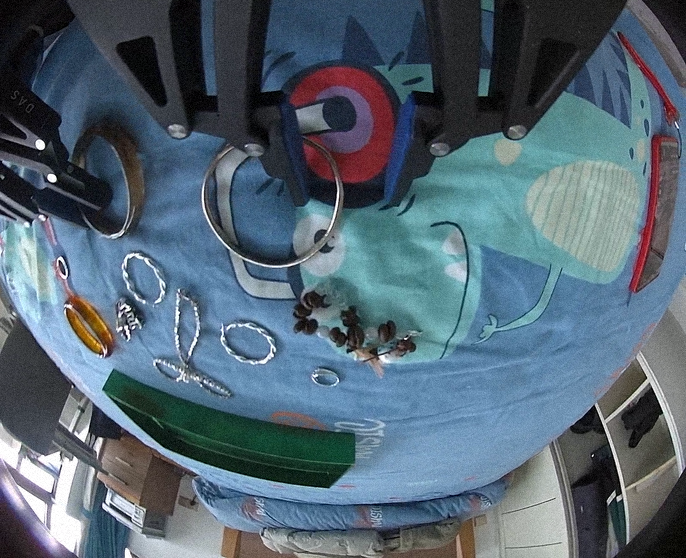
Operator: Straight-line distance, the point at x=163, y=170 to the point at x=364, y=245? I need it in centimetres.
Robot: 11.3
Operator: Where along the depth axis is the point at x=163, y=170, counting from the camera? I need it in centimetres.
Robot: 10.6
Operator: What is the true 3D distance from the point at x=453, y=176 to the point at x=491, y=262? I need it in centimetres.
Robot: 5.4
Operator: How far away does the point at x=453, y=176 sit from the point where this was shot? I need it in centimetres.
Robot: 11.0
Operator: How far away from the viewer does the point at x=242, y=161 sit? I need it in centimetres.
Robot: 10.8
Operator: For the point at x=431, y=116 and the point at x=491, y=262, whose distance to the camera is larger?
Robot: point at x=491, y=262
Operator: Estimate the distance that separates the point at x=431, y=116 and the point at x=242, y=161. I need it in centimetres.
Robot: 8.5
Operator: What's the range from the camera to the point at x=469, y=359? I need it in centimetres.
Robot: 17.0
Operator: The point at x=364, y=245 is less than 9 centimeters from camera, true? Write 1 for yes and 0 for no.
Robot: 0
